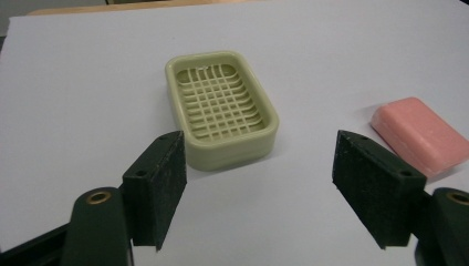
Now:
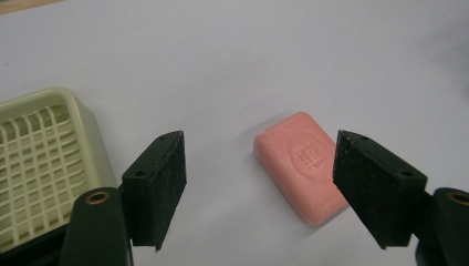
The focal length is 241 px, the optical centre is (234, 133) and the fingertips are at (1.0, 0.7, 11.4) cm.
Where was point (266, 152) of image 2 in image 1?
[389, 118]
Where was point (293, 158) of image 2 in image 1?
[413, 124]
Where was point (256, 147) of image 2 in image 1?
[377, 116]
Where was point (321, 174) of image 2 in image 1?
[437, 137]
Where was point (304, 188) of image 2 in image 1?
[425, 145]
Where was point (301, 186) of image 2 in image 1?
[422, 143]
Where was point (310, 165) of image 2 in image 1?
[427, 130]
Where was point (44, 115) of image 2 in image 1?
[214, 69]
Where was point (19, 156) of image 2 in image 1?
[204, 92]
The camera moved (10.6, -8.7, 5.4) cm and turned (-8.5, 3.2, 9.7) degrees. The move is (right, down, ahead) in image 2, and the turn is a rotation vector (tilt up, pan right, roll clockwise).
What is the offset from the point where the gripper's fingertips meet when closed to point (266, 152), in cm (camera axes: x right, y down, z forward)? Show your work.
In image 1: (389, 118)
Lens distortion: small
Without the rotation = (389, 118) rotated by (8.5, -3.2, -9.7) degrees = (367, 58)
Shift in x = 367 - 266 = 101 px
Pixels from centre = 367 - 234 = 133 px
Depth = (focal length × move right - pixels from centre × move ahead) / shift = (241 × 10.6 - 133 × 5.4) / 101 = (2554.6 - 718.2) / 101 = 1836.4 / 101 = 18.2 cm
Right of the camera = (x - centre x) × depth / focal length = (266 - 234) × 18.2 / 241 = 2.4 cm
Down from the camera = (y - centre y) × depth / focal length = (152 - 133) × 18.2 / 241 = 1.4 cm
From the fingertips = (right, down, depth) - fingertips = (2.4, 1.4, 18.2) - (1.0, 0.7, 11.4) = (1.4, 0.7, 6.8) cm
Would the fingertips close on that exact spot? no
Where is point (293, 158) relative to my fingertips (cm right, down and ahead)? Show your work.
In image 1: (413, 124)
Lens distortion: small
Without the rotation = (413, 124) rotated by (8.5, -3.2, -9.7) degrees = (390, 60)
Shift in y = 60 - 158 = -98 px
Pixels from centre = 60 - 133 = -73 px
Depth = (focal length × move down - pixels from centre × move ahead) / shift = (241 × (-8.7) - (-73) × 5.4) / (-98) = (-2096.7 - (-394.2)) / (-98) = -1702.5 / (-98) = 17.4 cm
Right of the camera = (x - centre x) × depth / focal length = (293 - 234) × 17.4 / 241 = 4.3 cm
Down from the camera = (y - centre y) × depth / focal length = (158 - 133) × 17.4 / 241 = 1.8 cm
From the fingertips = (right, down, depth) - fingertips = (4.3, 1.8, 17.4) - (1.0, 0.7, 11.4) = (3.3, 1.1, 6.0) cm
Would the fingertips close on that exact spot? no
